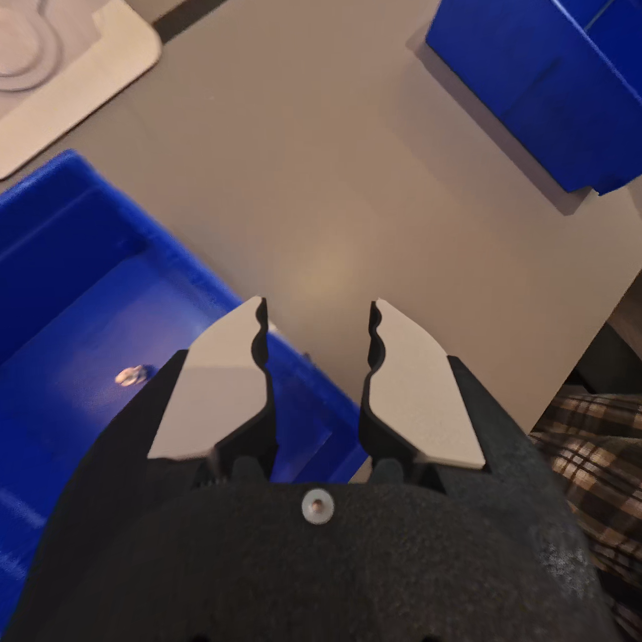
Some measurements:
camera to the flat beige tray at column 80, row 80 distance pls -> around 255 mm
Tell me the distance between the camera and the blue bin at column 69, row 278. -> around 221 mm
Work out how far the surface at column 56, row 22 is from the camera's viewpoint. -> around 255 mm
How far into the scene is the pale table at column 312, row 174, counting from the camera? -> around 293 mm
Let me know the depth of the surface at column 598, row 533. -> around 267 mm
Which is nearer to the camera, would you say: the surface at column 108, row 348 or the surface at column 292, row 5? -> the surface at column 108, row 348
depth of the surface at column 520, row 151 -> around 342 mm
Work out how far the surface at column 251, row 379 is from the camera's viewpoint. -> around 80 mm
